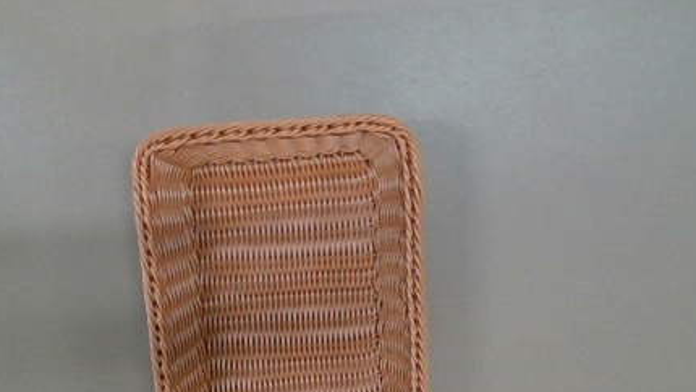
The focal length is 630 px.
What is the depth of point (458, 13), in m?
0.554
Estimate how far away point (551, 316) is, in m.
0.599
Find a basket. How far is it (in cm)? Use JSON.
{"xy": [280, 306], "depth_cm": 60.1}
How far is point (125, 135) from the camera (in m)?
0.575
